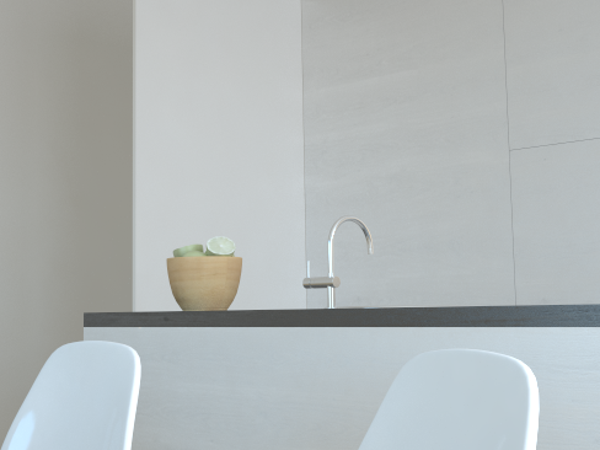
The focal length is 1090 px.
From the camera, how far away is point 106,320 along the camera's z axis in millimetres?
2965

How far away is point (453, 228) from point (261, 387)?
202cm

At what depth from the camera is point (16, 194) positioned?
5438 millimetres

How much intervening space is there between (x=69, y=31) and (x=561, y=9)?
2766 mm

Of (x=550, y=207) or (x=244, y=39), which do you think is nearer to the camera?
(x=550, y=207)

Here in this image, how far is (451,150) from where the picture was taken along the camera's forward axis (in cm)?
440

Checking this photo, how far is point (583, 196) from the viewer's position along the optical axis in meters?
3.99

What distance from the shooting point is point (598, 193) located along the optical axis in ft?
12.9

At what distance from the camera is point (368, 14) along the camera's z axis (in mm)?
4753

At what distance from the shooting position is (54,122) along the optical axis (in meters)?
5.63

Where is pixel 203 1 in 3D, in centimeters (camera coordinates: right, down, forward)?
(-41, -96, 461)

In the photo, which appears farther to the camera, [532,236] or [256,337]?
[532,236]

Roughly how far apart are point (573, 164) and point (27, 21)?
297 cm

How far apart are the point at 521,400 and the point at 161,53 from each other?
3.54m

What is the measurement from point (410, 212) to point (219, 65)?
1027mm

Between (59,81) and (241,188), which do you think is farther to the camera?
(59,81)

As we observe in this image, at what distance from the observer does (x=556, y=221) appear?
4059 mm

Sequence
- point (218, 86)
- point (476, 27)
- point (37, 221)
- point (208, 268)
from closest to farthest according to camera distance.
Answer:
point (208, 268), point (476, 27), point (218, 86), point (37, 221)

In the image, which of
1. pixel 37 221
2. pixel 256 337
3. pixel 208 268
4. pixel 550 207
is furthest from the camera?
pixel 37 221

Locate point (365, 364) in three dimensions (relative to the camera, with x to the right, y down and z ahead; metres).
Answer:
(0.14, 0.29, 2.31)

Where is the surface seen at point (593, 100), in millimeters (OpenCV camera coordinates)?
(1063, -454, 3972)

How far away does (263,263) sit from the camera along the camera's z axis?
15.6ft

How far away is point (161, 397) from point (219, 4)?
235 centimetres
